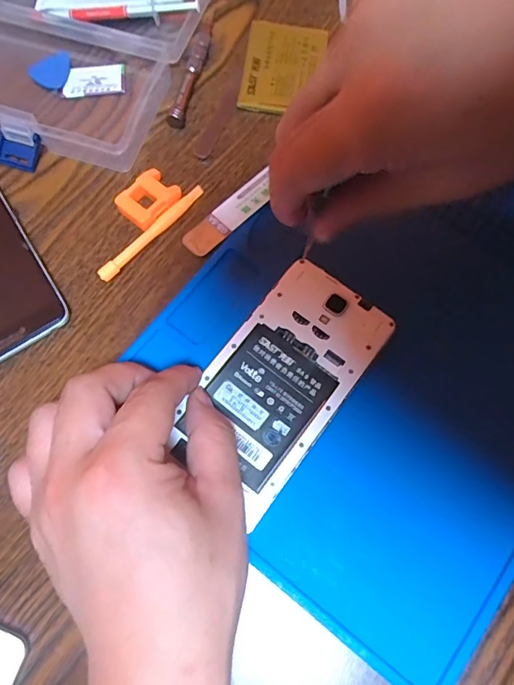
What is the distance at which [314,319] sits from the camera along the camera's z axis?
0.255 m

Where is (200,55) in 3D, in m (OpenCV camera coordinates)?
(-0.039, -0.196, 0.310)

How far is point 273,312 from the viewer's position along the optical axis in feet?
0.840

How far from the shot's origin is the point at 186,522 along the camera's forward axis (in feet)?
0.564

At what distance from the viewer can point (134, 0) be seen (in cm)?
30.8

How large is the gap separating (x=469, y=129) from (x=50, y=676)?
0.289 meters

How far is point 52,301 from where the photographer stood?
0.258 metres

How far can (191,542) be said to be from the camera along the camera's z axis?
0.171 meters

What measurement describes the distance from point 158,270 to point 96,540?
158mm

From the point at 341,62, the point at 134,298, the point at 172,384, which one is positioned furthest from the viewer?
the point at 134,298

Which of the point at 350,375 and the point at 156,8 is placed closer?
the point at 350,375

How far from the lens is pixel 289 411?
0.802 feet

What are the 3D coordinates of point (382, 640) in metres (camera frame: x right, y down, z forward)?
(0.060, 0.144, 0.219)

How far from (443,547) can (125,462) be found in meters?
0.169

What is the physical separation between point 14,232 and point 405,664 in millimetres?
310

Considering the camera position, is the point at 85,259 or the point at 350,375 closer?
the point at 350,375

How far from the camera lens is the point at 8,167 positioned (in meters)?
0.291

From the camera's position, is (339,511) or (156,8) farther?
(156,8)

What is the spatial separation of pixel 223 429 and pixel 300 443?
47mm

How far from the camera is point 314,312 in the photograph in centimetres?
25.5

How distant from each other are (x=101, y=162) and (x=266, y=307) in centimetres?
14.7

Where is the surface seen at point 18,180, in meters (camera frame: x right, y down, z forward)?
(-0.153, -0.104, 0.291)

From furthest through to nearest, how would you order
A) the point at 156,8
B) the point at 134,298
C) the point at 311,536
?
1. the point at 156,8
2. the point at 134,298
3. the point at 311,536
